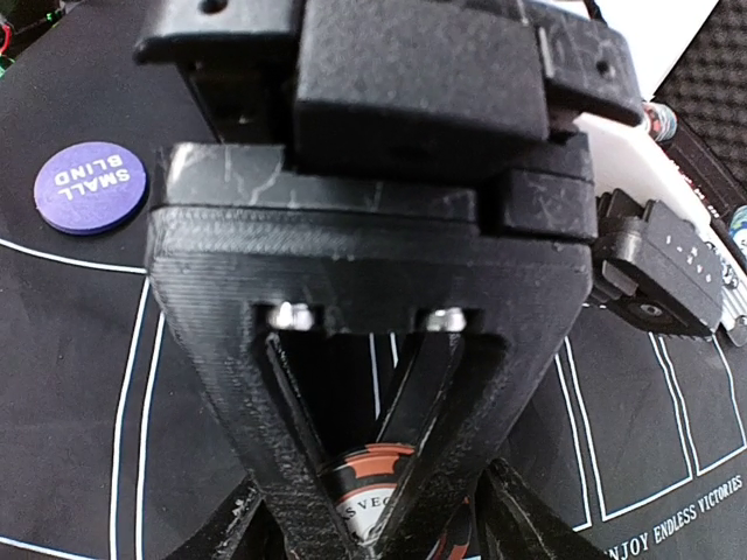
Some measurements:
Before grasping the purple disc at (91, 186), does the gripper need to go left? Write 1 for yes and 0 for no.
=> 1
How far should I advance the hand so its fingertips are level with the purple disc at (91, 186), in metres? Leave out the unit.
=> 0.06
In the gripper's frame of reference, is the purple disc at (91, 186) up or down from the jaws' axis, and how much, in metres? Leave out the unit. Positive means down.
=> -0.07
